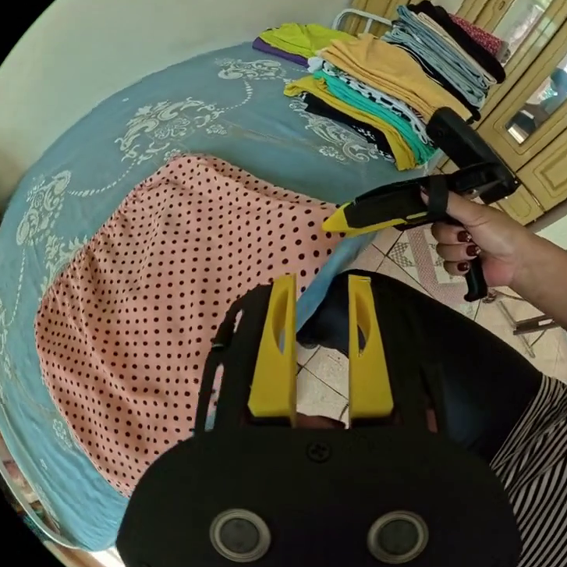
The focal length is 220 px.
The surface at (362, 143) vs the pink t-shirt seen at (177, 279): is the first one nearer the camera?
Nope.

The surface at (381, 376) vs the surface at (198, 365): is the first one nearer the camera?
Yep.

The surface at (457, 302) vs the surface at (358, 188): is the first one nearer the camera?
Nope.

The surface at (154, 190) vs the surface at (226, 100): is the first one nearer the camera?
Yep.

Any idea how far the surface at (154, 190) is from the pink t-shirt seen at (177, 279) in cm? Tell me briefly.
That's roughly 14.6 centimetres.

